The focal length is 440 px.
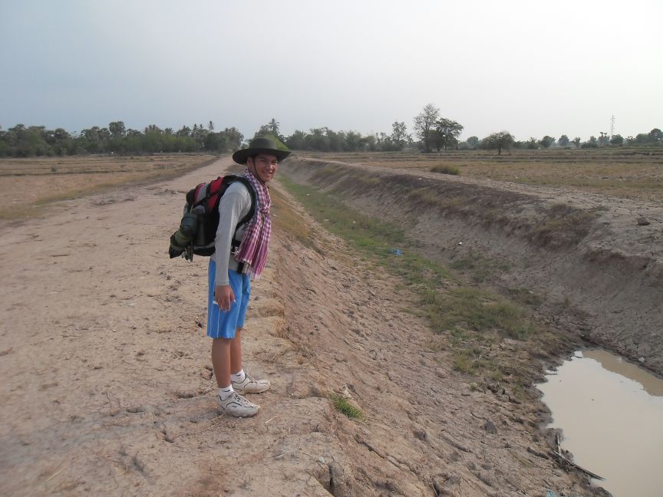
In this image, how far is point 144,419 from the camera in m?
3.31

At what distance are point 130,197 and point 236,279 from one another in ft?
56.0

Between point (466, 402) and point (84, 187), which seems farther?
point (84, 187)

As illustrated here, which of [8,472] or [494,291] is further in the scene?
[494,291]

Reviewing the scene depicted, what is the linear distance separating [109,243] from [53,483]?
7579mm

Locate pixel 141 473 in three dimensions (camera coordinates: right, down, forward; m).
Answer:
(-1.19, 1.41, 2.73)

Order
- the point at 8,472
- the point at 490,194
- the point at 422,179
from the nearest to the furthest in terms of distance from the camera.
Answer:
the point at 8,472
the point at 490,194
the point at 422,179

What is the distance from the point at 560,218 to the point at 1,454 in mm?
11850

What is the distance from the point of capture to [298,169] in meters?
51.9

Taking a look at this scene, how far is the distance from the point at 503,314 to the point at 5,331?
8013 millimetres

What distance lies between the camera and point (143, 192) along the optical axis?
19734mm

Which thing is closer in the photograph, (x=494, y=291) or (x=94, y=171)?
(x=494, y=291)

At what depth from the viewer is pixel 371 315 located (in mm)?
8602

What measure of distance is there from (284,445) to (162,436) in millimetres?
876

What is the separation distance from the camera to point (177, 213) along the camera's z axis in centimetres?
1335

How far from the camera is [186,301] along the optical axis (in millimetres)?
5980

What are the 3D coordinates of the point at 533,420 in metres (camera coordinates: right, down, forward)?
(2.52, 2.15, 5.43)

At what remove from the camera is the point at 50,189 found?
25906 mm

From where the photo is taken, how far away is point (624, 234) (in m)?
9.31

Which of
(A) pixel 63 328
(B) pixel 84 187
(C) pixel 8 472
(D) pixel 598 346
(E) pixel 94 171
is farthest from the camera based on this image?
(E) pixel 94 171

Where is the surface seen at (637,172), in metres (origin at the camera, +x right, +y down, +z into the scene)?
(17.96, -4.44, 25.61)

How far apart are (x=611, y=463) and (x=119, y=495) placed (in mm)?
4813

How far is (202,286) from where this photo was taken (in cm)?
662
